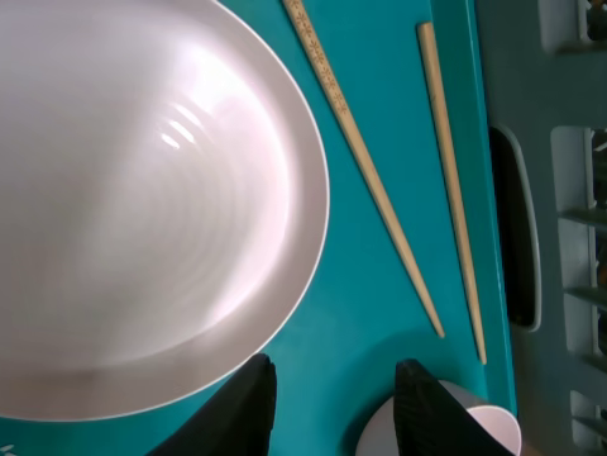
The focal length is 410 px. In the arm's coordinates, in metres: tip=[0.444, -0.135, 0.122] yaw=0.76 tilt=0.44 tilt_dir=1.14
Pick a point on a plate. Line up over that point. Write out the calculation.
Plate: pixel (130, 184)
Where the gripper would land: (234, 230)
Offset right in the picture ≈ -0.043 m
Offset up in the picture ≈ 0.026 m
Picture right, in the arm's axes = (cos(yaw), sin(yaw)) = (cos(0.76), sin(0.76)) = (0.725, 0.689)
Picture up, in the arm's axes = (-sin(yaw), cos(yaw)) = (-0.689, 0.725)
Move = offset right * picture right + offset up * picture up = -0.043 * (0.725, 0.689) + 0.026 * (-0.689, 0.725) = (-0.049, -0.011) m
Goal = tip + move = (0.444, -0.135) + (-0.049, -0.011) = (0.395, -0.146) m
Length of the move = sqrt((-0.049)^2 + (-0.011)^2) = 0.050 m
Lined up before the move (within 0.02 m)? 0.050 >= 0.02, so no
